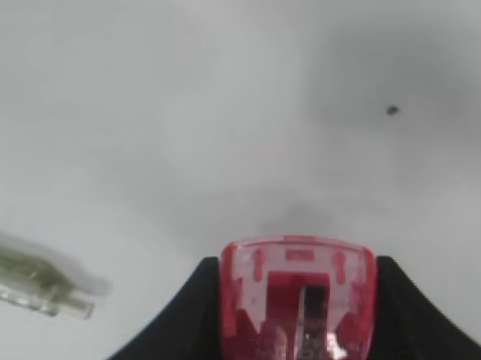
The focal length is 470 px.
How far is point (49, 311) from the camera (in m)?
0.175
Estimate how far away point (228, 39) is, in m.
0.131
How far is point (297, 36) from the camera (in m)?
0.130
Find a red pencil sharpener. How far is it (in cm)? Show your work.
Pixel: (297, 318)
Edges: (221, 320), (374, 320)
Span in pixels = 374 - 221 = 153 px
Actual span ≈ 3.3 cm
Depth = focal length · actual span / span in pixels = 470 · 3.3 / 153 = 10.1 cm
